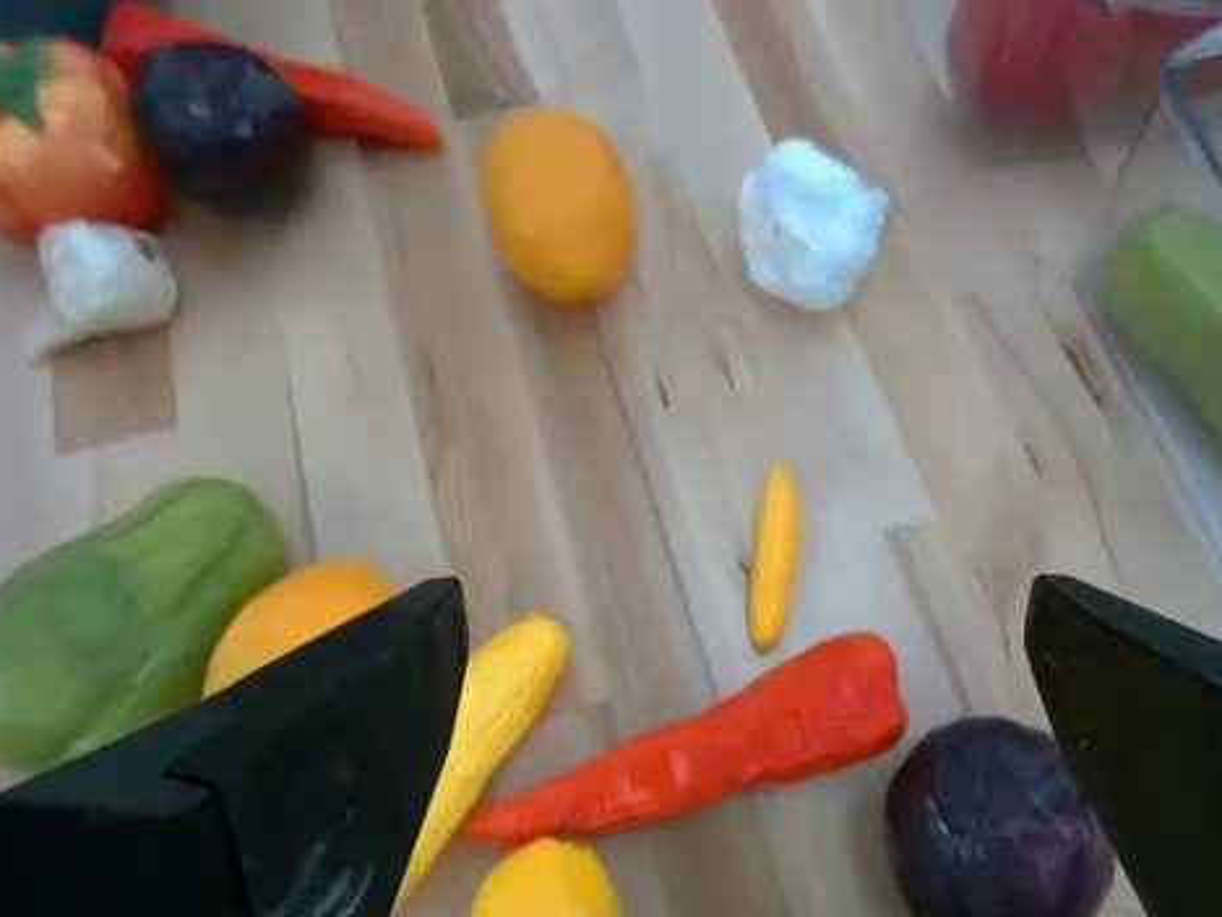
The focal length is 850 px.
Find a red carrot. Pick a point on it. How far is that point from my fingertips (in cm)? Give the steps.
Where the fingertips would meet: pixel (750, 618), depth ≈ 10.9 cm
Red carrot: pixel (699, 746), depth ≈ 25.5 cm
Forward = object depth - fingertip depth = 25.5 - 10.9 = 14.6 cm
Right of the fingertips ≈ -0.1 cm
Down from the fingertips ≈ 6.3 cm
Straight-line distance = √(forward² + right² + down²) = √(14.6² + (-0.1)² + 6.3²) = 15.9 cm
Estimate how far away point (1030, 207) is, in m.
0.36
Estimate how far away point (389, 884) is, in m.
0.09
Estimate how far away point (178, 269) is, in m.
0.35
